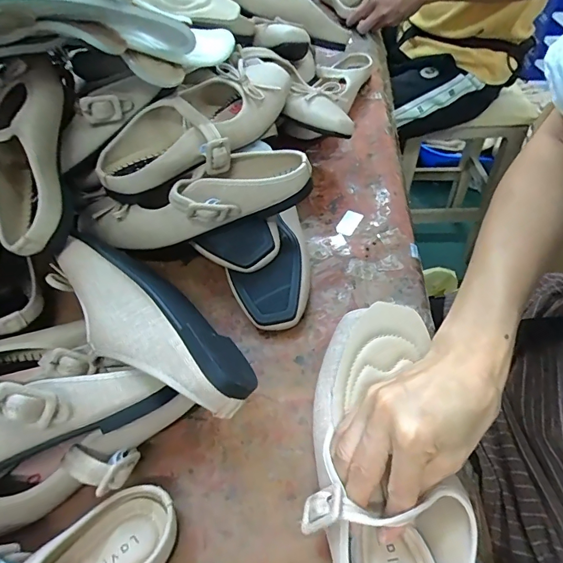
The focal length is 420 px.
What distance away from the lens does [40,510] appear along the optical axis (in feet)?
0.963

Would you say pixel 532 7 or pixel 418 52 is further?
pixel 418 52

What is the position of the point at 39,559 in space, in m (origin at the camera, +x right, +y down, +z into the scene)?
(-0.143, 0.164, 0.246)

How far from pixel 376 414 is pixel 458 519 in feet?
0.286

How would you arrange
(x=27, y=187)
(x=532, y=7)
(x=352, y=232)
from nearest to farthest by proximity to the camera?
(x=27, y=187), (x=352, y=232), (x=532, y=7)

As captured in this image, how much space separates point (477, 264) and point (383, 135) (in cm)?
33.3

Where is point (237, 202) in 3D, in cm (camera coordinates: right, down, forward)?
(-4.0, -7.2, 38.1)

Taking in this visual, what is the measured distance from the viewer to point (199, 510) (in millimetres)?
307

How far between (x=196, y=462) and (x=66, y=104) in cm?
35.9

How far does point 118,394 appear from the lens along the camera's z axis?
0.954ft

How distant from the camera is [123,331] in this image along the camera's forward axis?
0.990ft

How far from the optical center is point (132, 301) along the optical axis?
1.038 feet

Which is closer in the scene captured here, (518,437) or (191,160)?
(518,437)

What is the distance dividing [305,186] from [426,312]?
16.9 centimetres

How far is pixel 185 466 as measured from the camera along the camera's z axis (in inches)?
12.87

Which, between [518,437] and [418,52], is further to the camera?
[418,52]

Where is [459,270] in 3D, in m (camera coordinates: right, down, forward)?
(0.568, -0.034, 1.328)

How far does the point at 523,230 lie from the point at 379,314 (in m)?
0.126

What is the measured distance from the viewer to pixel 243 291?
40.1cm

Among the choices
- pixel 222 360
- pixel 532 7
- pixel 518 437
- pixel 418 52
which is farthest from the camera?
pixel 418 52

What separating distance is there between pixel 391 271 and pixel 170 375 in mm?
257

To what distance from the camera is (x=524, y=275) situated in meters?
0.306

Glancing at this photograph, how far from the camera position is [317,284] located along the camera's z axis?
434 millimetres
